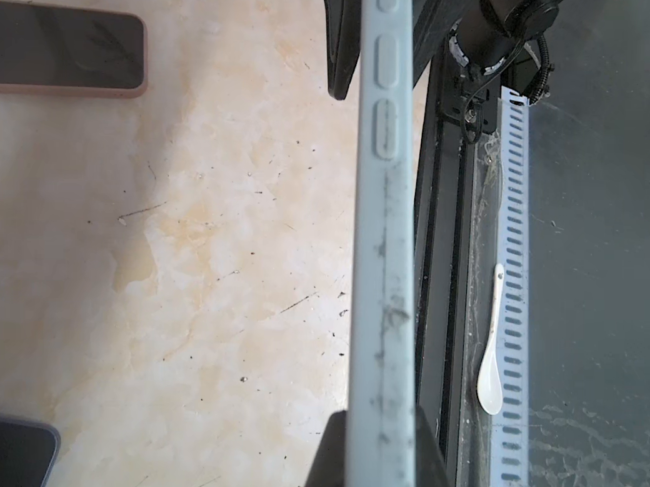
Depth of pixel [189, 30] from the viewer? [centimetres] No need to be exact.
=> approx. 39 centimetres
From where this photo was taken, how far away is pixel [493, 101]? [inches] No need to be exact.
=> approx. 17 inches
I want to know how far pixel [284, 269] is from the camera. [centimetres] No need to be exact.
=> approx. 36 centimetres
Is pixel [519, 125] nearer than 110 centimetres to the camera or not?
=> yep
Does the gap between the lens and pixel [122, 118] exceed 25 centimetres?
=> yep
